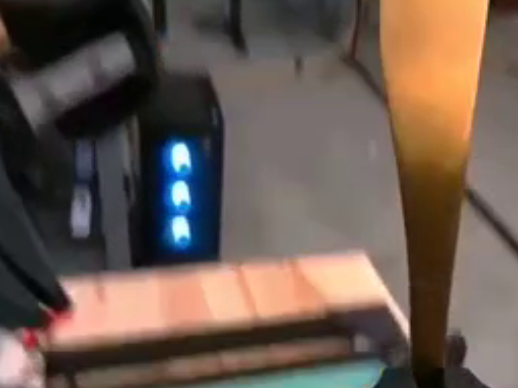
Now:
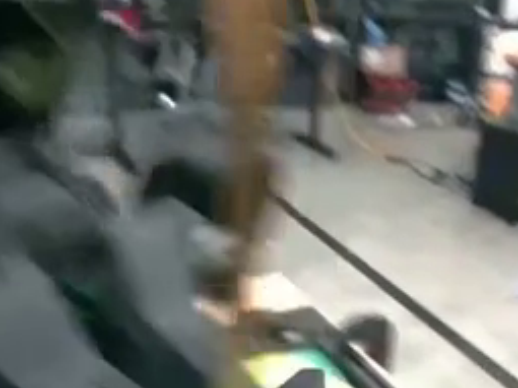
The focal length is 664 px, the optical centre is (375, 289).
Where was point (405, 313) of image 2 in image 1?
[499, 246]
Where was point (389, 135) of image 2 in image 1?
[513, 40]
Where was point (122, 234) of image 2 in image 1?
moved
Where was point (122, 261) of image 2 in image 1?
moved
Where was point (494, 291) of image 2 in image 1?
out of view
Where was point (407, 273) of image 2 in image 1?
[507, 200]
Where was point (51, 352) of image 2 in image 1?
out of view
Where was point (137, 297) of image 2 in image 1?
moved
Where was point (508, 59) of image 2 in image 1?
out of view
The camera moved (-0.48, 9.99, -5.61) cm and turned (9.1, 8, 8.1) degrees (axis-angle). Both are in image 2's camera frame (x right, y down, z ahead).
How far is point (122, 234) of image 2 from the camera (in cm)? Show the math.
Same point in image 1: it moved, so can't triangulate
Estimated depth: about 15.2 cm
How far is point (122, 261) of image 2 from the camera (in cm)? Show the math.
Same point in image 1: it moved, so can't triangulate
Estimated depth: about 14.4 cm
